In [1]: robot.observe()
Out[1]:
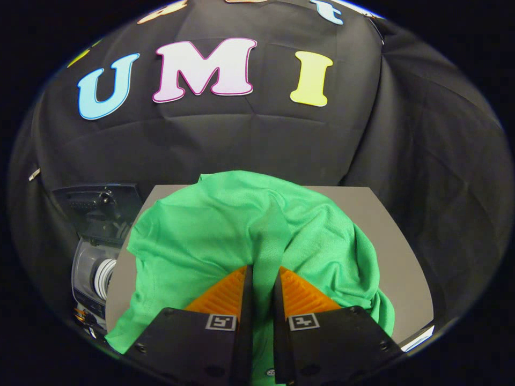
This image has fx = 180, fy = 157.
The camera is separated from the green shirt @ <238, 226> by 171mm.
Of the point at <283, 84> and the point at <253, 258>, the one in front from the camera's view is the point at <253, 258>.
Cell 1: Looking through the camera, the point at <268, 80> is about 496mm away.
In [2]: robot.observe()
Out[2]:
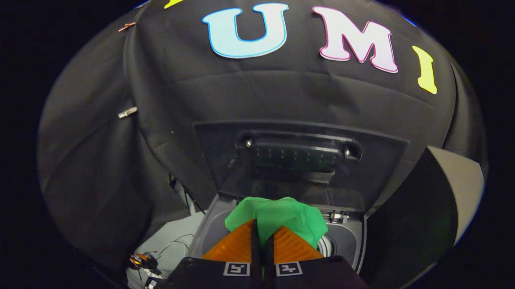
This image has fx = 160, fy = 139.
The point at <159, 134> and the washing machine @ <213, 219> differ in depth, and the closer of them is the washing machine @ <213, 219>.
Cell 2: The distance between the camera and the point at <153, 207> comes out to 877mm.
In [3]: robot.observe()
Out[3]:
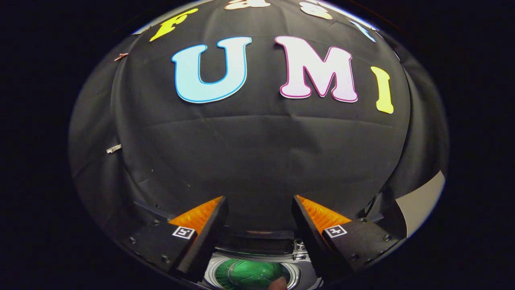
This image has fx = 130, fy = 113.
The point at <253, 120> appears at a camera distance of 455mm.
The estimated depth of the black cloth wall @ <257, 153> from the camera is 506mm.
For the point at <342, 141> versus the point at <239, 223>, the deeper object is the point at <239, 223>.
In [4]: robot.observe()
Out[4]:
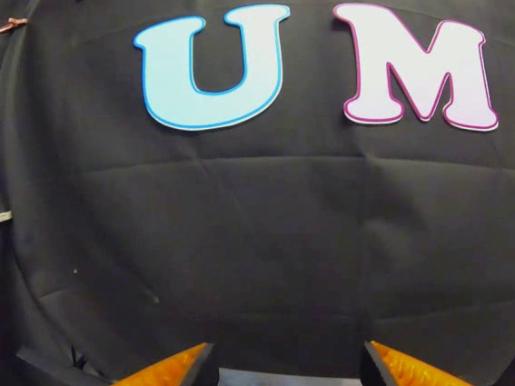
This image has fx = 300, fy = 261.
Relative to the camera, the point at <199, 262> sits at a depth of 620mm.
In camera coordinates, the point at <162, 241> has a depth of 625mm.
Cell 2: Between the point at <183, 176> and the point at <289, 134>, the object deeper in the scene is the point at <183, 176>.
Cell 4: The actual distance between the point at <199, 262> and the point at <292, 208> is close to 242mm.
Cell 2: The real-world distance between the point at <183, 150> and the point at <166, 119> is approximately 223mm.
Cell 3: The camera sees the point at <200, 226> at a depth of 82mm.
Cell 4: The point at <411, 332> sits 563mm from the camera.
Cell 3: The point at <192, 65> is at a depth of 345mm.
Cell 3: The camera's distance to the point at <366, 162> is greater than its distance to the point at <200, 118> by 79mm.
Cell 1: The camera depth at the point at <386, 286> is 116mm.
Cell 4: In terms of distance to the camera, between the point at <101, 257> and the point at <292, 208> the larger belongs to the point at <101, 257>.
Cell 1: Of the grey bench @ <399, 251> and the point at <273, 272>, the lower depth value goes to the point at <273, 272>.
